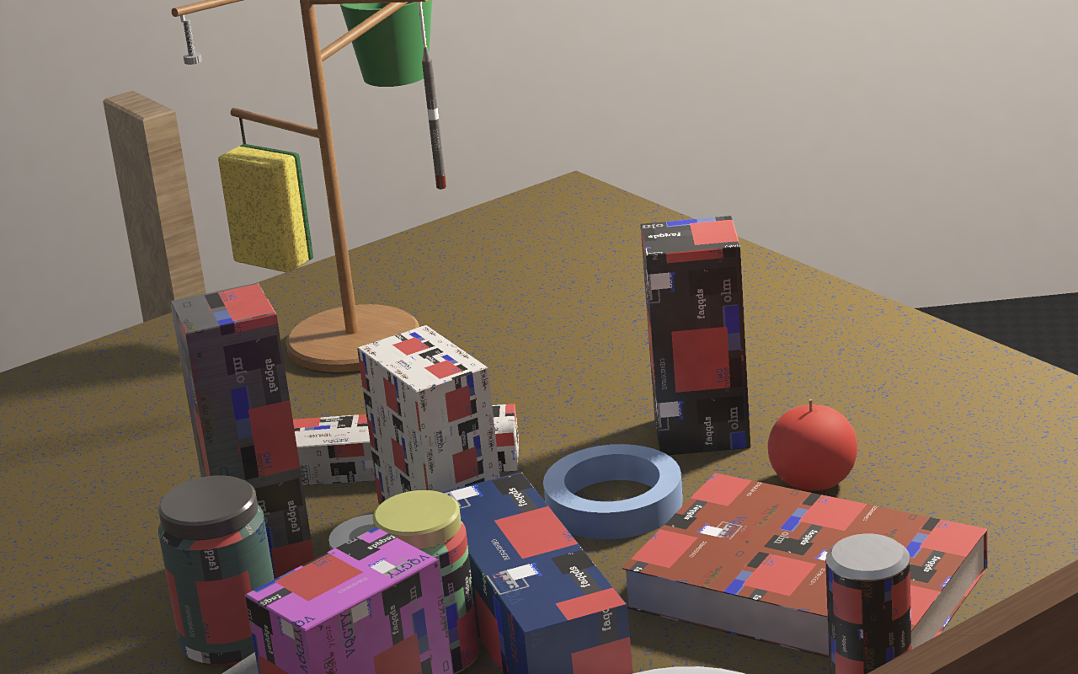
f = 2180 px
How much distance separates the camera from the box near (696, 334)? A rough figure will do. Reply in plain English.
Approximately 1.7 m.

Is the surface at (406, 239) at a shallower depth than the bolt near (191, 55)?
No

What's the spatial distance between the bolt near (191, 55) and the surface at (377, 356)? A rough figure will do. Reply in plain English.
Straight line: 0.3 m.

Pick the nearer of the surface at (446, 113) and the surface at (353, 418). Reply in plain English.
The surface at (353, 418) is nearer the lens.

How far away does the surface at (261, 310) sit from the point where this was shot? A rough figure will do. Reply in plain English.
Depth: 1.6 m.

